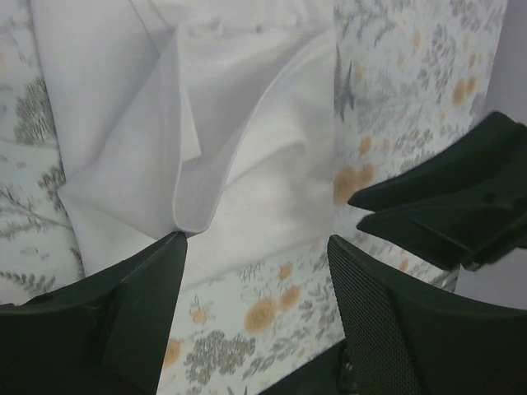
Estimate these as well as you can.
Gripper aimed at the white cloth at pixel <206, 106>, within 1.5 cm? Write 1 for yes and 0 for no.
0
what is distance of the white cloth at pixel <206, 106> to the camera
Approximately 22.8 cm.
